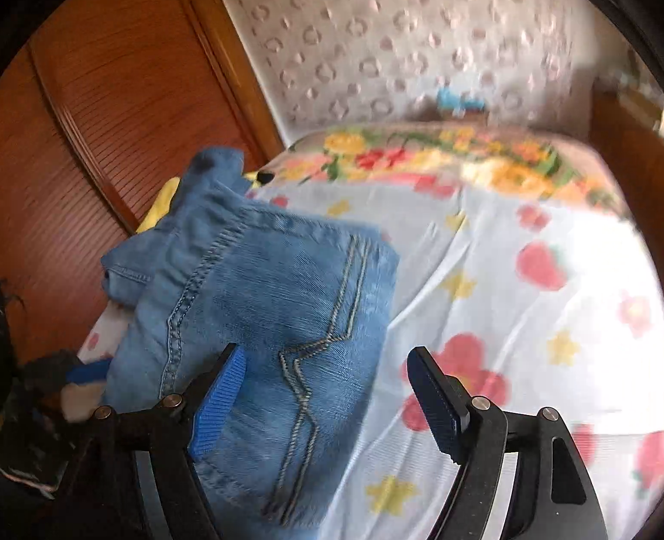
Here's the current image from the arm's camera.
the surface at (447, 196) distance to camera (cm): 25.5
3D dist the flowered sheet at (527, 337) to the surface at (441, 340) (cm): 6.4
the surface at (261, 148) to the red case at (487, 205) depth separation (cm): Red case not found.
